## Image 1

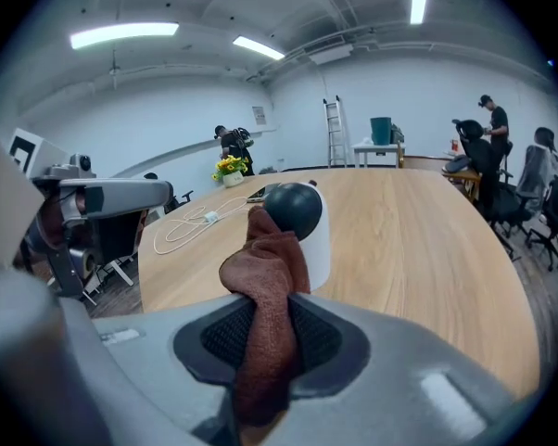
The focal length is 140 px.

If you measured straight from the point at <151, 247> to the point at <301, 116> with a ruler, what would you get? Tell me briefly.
Around 450.1 centimeters.

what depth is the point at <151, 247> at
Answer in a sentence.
The camera is 34.7 centimeters from the point at <151, 247>.

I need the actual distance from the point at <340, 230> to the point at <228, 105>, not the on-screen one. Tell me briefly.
Somewhere around 395.2 centimeters.

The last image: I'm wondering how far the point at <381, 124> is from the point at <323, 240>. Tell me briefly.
approx 164.8 centimeters

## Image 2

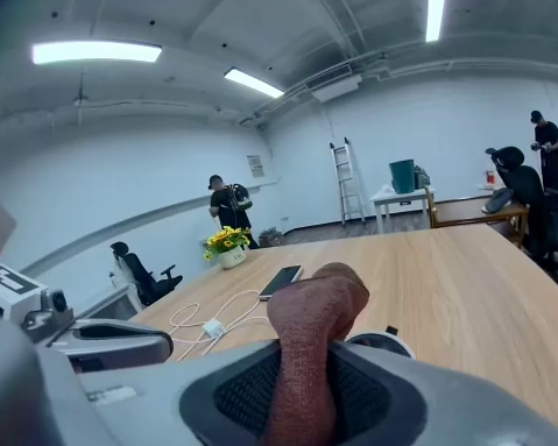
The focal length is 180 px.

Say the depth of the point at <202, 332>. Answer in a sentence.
That's 34.6 centimeters.

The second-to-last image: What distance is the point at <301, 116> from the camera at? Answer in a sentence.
It's about 340.5 centimeters away.

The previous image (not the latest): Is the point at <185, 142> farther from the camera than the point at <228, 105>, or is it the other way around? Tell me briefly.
Farther: the point at <228, 105>

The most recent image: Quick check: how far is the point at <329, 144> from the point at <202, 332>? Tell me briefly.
Around 426.0 centimeters.

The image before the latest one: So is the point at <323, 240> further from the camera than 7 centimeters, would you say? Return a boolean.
True

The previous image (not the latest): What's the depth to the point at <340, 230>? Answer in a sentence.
Its depth is about 22.7 centimeters.

